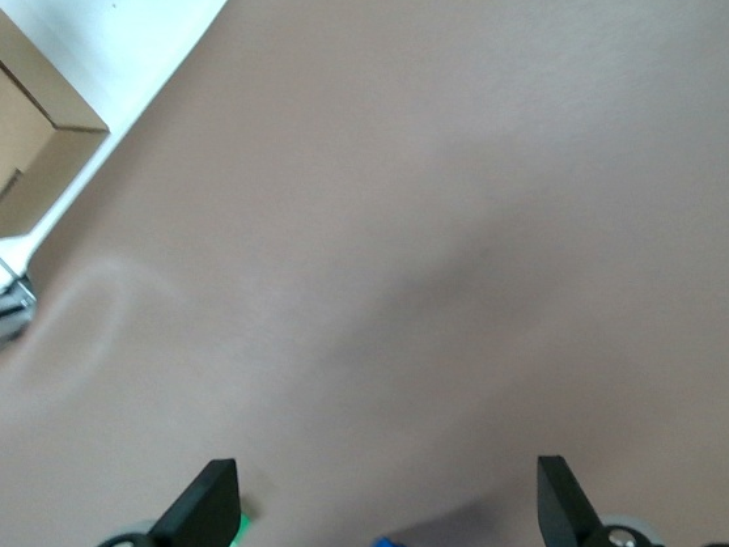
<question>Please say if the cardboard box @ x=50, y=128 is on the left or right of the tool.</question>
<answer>left</answer>
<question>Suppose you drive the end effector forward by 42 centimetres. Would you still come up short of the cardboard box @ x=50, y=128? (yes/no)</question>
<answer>no</answer>
